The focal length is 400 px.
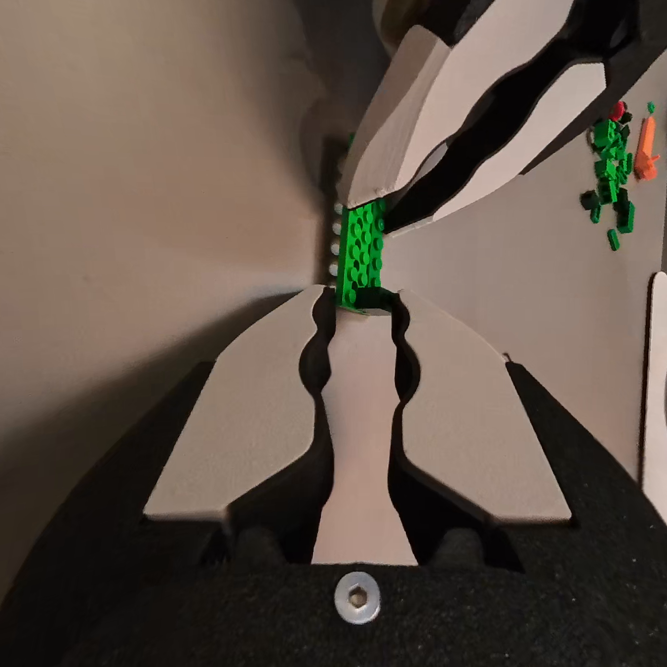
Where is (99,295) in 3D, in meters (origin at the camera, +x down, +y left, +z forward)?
(-0.010, 0.060, 0.108)

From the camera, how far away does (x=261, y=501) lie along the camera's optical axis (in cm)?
6.7

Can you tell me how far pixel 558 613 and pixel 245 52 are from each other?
0.533ft

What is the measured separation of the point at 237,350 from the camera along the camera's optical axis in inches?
3.90

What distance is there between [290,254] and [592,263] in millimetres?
248

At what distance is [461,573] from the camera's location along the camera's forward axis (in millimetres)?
51

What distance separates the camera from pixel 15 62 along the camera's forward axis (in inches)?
3.90

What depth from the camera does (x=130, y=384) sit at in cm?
11.2

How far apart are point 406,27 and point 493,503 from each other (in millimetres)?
135

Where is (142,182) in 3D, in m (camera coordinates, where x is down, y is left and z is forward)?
(-0.042, 0.052, 0.114)

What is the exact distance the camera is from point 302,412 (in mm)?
82

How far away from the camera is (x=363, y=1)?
0.161 metres

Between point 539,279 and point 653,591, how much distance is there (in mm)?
213

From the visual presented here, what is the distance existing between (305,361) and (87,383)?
57 mm

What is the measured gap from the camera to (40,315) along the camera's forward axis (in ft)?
0.332

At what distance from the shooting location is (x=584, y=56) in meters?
0.120

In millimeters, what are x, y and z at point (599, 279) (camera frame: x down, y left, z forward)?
(-41, -200, 283)
